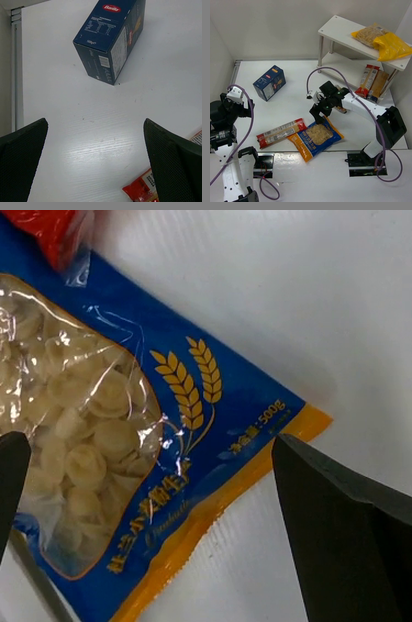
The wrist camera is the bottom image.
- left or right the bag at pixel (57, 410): left
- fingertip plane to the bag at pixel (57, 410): 5 cm
